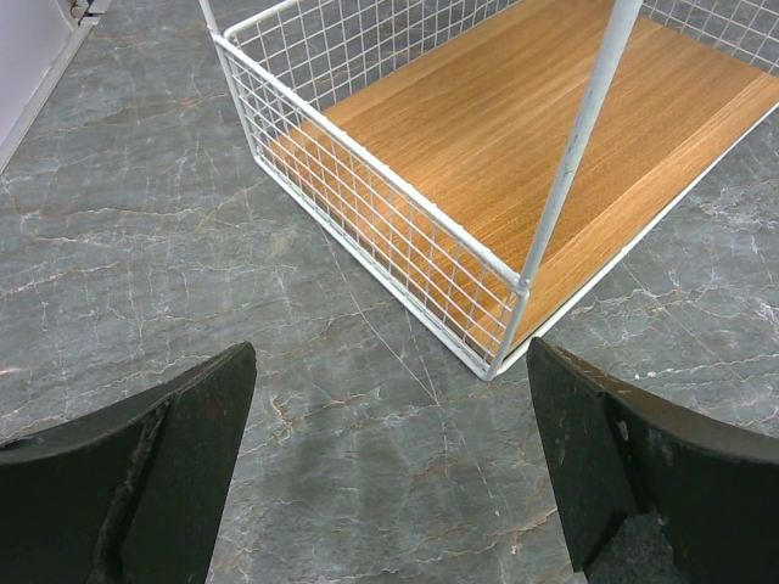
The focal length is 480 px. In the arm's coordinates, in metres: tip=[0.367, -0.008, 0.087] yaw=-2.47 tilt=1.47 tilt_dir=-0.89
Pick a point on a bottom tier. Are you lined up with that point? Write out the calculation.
Bottom tier: at (471, 122)
Going straight down, the gripper lands at: (397, 429)
Error right in the picture ≈ 0.046 m
Error up in the picture ≈ 0.185 m
Picture right, in the arm's axes = (cos(yaw), sin(yaw)) = (cos(-2.47), sin(-2.47)) = (-0.783, -0.622)
Picture up, in the arm's axes = (-sin(yaw), cos(yaw)) = (0.622, -0.783)
Move = error right · picture right + error up · picture up = 0.046 · (-0.783, -0.622) + 0.185 · (0.622, -0.783) = (0.079, -0.173) m
New position = tip + move = (0.367, -0.008) + (0.079, -0.173) = (0.446, -0.181) m
Length of the move = √(0.079² + (-0.173)²) = 0.190 m
Lined up (within 0.02 m)? 0.190 ≥ 0.02, so no
